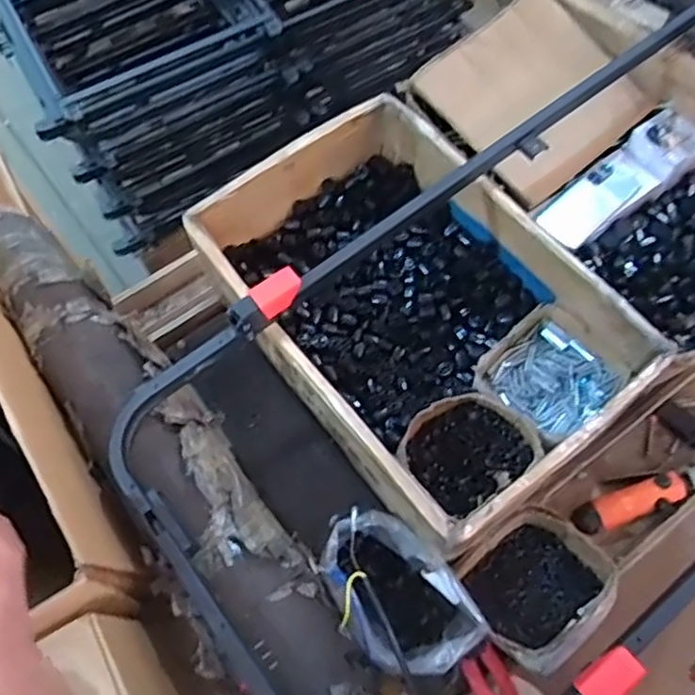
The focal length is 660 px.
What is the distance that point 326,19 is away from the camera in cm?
191.2

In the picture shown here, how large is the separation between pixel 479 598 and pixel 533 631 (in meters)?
0.070

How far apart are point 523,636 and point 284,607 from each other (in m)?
0.308

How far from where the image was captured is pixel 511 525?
81.2cm

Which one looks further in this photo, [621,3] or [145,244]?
[145,244]

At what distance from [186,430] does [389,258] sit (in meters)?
0.396

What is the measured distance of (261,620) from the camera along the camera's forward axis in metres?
0.626

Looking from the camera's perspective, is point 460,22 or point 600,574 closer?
point 600,574

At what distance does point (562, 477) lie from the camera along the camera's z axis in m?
0.857

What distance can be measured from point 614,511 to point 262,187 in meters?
0.630

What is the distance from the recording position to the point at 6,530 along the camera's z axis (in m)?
0.515

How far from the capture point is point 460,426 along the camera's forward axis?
83.4cm

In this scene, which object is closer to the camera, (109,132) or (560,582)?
(560,582)

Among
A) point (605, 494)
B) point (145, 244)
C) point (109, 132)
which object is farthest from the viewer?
point (145, 244)

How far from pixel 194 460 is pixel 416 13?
1599 mm

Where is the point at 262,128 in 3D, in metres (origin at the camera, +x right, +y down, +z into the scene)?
(-0.230, -0.591, 1.776)

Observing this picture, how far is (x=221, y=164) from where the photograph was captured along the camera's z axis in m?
1.775

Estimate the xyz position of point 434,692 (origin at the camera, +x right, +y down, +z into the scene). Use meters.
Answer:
(0.107, 0.425, 0.811)

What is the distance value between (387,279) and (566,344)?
26.0 cm

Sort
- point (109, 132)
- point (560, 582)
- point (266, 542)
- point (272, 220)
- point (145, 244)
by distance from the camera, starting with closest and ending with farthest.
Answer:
point (266, 542), point (560, 582), point (272, 220), point (109, 132), point (145, 244)

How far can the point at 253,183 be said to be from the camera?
88.7 cm

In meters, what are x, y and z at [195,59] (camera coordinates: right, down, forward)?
(-0.345, -0.652, 1.491)

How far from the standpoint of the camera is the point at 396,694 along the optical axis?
0.787m
